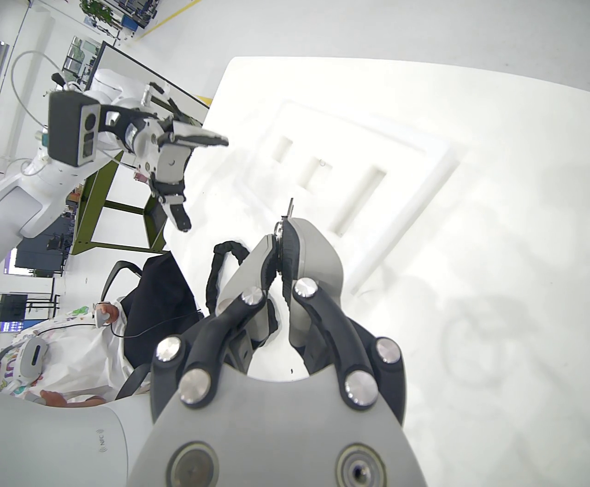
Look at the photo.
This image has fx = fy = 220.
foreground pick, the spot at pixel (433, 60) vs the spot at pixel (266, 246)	The spot at pixel (266, 246).
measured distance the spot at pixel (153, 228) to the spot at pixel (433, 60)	158.8 cm.
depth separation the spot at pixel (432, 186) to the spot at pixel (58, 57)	364.5 cm.
